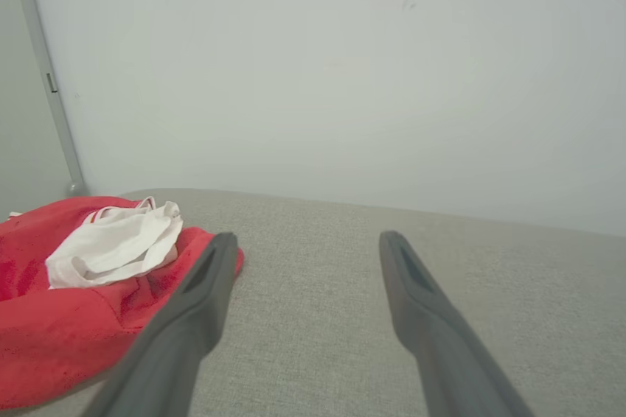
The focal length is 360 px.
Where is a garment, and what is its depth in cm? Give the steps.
Position in the image: (121, 244)
Opposite edges: (45, 261), (182, 225)
Apparent size = √((182 - 45)² + (261 - 225)²) = 142 px
Real size ≈ 10.8 cm
Depth = focal length · real size / apparent size = 360 · 10.8 / 142 = 27.4 cm
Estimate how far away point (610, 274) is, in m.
0.358
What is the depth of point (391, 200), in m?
0.697
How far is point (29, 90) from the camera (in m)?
0.653
